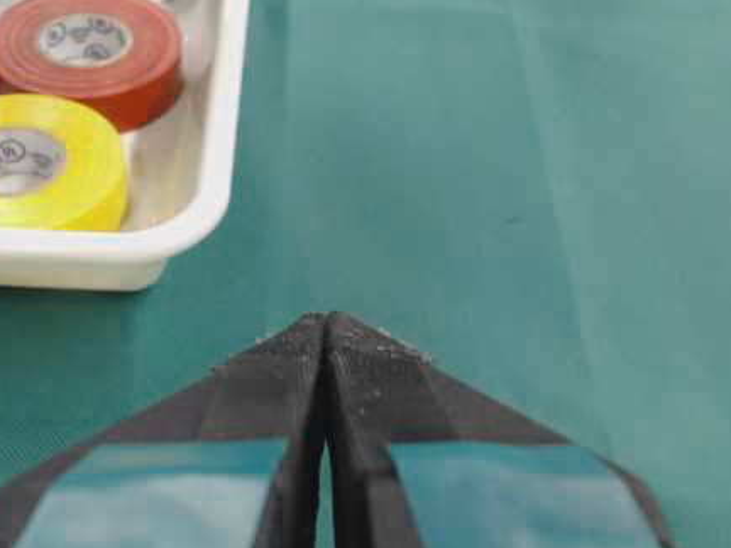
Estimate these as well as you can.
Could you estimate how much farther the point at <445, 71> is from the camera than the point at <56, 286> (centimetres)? 11.6
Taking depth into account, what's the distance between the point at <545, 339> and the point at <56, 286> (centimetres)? 14.9
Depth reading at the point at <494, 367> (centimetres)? 32.2
